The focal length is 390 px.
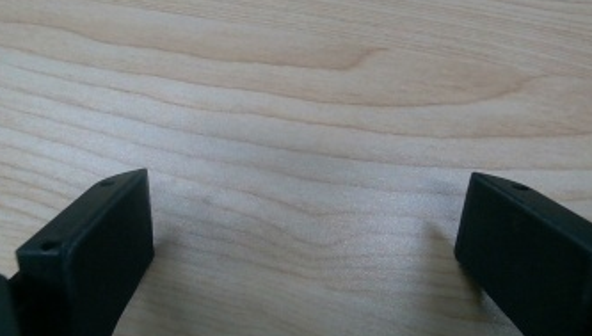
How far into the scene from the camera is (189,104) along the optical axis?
122mm

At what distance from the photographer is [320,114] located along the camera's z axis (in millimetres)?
123

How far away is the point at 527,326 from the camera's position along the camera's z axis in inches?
2.87

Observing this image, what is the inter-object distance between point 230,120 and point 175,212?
0.111 feet

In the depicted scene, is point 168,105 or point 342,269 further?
point 168,105

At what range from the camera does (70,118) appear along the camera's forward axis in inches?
4.58

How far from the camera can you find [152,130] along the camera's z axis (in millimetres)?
116

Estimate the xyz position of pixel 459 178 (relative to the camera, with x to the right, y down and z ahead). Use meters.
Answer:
(0.047, 0.003, 0.114)

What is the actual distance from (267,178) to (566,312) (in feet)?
0.236

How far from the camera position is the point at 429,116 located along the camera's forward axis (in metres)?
0.125

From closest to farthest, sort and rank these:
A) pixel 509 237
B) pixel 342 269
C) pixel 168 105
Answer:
1. pixel 509 237
2. pixel 342 269
3. pixel 168 105

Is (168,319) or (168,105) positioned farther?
(168,105)

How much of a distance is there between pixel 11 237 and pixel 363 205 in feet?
0.315

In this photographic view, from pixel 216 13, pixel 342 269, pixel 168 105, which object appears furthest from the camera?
pixel 216 13

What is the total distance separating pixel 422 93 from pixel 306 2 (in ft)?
0.184

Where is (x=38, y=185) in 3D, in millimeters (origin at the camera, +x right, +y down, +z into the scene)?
(-74, 5, 105)

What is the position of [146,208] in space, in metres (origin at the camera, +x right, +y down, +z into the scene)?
(-0.033, 0.009, 0.083)

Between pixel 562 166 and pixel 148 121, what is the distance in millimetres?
125

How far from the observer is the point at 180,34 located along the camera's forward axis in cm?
13.6

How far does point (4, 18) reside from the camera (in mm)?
136

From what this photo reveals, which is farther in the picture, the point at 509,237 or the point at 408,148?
the point at 408,148

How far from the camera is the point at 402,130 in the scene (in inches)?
4.78
